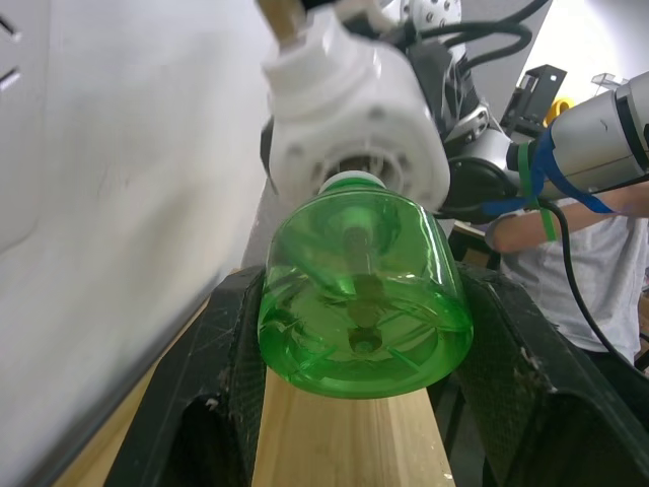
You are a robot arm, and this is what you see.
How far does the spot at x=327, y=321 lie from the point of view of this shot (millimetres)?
80 mm
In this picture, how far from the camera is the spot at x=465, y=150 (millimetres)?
291 mm
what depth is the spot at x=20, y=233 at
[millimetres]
190 mm
